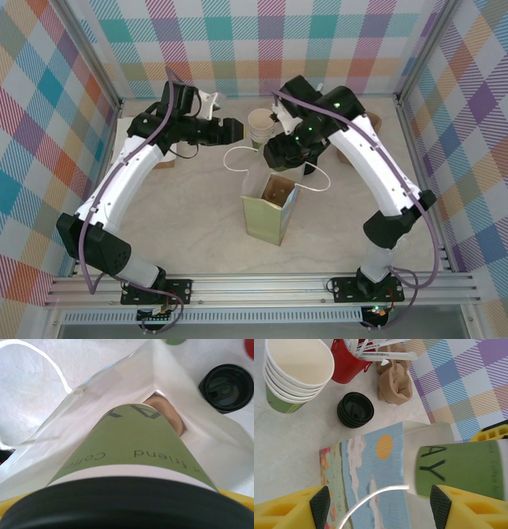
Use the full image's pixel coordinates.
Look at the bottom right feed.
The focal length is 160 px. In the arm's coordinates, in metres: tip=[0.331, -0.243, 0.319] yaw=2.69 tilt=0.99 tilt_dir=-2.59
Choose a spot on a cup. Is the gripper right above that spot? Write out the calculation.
Cup: pixel (460, 465)
Going straight down, the gripper lands at: (284, 489)
Offset right in the image ≈ 0.098 m
Offset up in the image ≈ 0.023 m
Image right, in the arm's axes = (cos(yaw), sin(yaw)) = (cos(2.69), sin(2.69)) = (-0.900, 0.436)
Image up, in the arm's axes = (-sin(yaw), cos(yaw)) = (-0.436, -0.900)
Move = offset right · image right + offset up · image up = 0.098 · (-0.900, 0.436) + 0.023 · (-0.436, -0.900) = (-0.098, 0.022) m
Target = tip + move = (0.331, -0.243) + (-0.098, 0.022) = (0.233, -0.221) m
Distance to move = √((-0.098)² + 0.022²) = 0.100 m
Lined up (within 0.02 m)? 0.100 ≥ 0.02, so no
